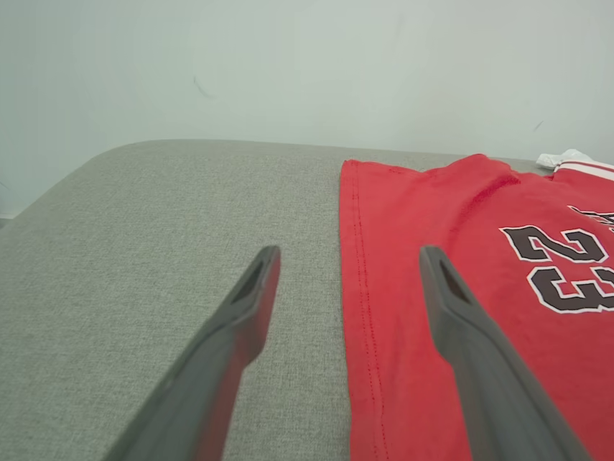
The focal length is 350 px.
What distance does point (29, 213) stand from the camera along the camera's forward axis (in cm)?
33.6

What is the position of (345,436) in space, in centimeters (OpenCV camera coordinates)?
(1.8, 9.8, 16.7)

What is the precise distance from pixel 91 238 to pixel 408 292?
245mm

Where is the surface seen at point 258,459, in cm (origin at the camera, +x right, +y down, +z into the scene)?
(-2.2, 10.4, 16.3)

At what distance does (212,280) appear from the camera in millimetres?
242

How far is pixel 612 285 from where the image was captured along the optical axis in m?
0.222

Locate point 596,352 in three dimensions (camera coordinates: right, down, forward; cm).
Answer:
(16.9, 7.2, 18.7)

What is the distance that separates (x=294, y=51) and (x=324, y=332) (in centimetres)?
45.4

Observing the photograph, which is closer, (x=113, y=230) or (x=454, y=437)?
(x=454, y=437)

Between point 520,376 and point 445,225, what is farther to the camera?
point 445,225

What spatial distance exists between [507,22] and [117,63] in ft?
1.942

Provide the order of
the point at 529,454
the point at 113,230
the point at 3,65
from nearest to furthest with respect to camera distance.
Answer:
the point at 529,454
the point at 113,230
the point at 3,65

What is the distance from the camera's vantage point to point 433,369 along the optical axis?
7.05 inches

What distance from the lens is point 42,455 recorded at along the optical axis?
0.169 m

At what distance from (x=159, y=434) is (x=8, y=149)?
2.673ft

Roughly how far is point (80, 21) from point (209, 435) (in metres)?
0.660

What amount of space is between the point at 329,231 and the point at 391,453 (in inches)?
6.26

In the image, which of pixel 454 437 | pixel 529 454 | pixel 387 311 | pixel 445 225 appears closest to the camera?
pixel 529 454

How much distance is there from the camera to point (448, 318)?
0.076m

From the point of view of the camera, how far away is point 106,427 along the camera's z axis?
176mm

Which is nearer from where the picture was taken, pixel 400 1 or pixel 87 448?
pixel 87 448

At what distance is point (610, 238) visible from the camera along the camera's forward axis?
0.252 m

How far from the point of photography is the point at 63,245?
0.285 m
